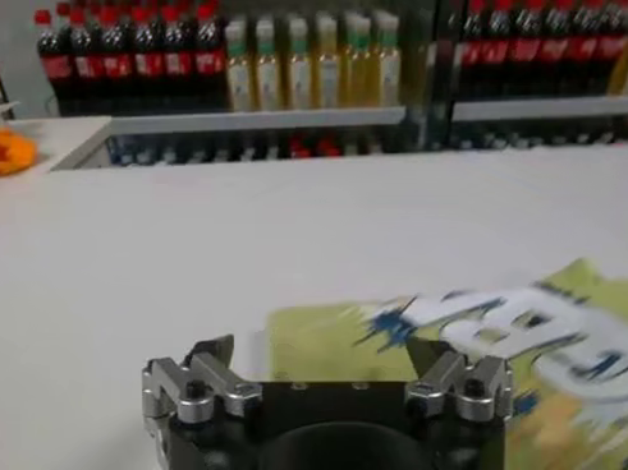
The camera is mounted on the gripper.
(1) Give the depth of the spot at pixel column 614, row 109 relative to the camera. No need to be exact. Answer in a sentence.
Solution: The estimated depth of the spot at pixel column 614, row 109 from the camera is 109cm.
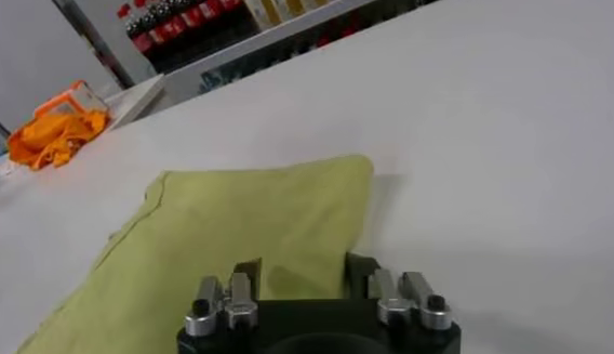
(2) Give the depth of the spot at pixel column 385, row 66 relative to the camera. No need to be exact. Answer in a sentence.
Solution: The estimated depth of the spot at pixel column 385, row 66 from the camera is 41cm.
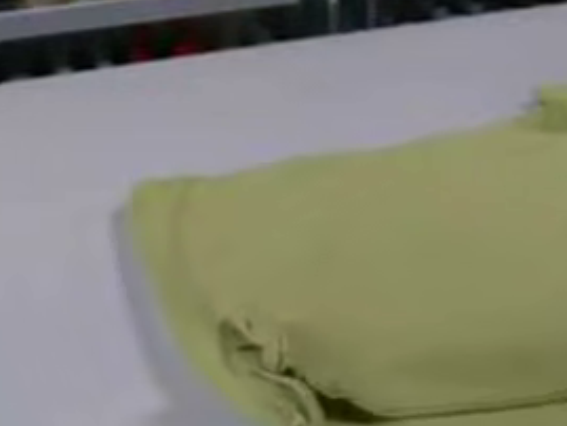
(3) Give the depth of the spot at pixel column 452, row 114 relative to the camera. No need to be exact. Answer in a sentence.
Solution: The estimated depth of the spot at pixel column 452, row 114 from the camera is 52cm.
